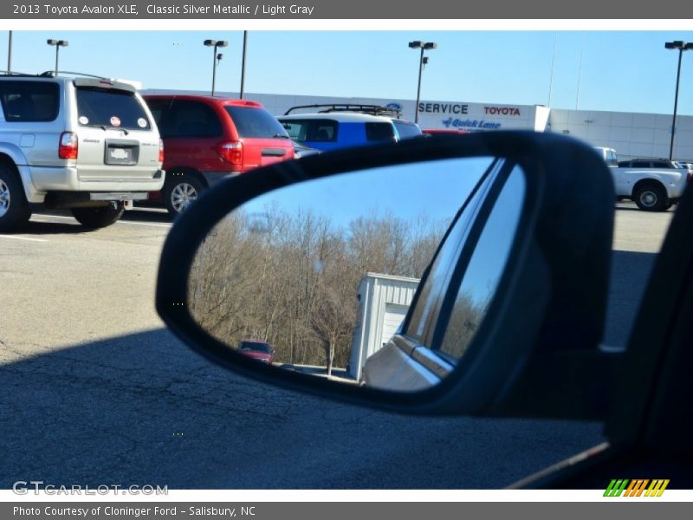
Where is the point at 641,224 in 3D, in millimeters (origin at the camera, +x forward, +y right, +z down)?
(2283, 756, -92)

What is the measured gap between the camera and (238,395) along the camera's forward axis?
510cm

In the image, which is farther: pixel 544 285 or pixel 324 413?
pixel 324 413

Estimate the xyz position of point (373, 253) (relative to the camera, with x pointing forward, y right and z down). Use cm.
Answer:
(188, 6, -1)

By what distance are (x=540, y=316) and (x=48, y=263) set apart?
8.67m

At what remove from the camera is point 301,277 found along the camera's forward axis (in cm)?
211

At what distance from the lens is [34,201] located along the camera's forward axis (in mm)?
11414

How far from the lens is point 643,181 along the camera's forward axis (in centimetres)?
873

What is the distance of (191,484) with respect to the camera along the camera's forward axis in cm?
379

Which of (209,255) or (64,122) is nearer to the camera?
(209,255)

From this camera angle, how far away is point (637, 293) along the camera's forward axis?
1.36 m

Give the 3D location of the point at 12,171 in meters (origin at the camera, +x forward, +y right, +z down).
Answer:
(11.59, -4.35, -1.16)

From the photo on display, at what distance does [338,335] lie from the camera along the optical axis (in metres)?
2.12

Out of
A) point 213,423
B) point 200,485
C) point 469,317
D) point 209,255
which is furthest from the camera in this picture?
point 213,423

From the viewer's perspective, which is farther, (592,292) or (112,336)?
(112,336)

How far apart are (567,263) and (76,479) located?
10.1 ft

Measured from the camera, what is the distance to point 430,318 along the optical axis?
2.08 meters

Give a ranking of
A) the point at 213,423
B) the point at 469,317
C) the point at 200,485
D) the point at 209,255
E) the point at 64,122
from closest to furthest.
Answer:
the point at 469,317
the point at 209,255
the point at 200,485
the point at 213,423
the point at 64,122

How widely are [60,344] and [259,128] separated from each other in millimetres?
8041

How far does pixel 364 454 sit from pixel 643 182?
5.46 metres

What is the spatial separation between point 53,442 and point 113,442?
28cm

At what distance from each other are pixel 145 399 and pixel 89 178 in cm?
707

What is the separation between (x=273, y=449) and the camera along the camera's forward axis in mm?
4242
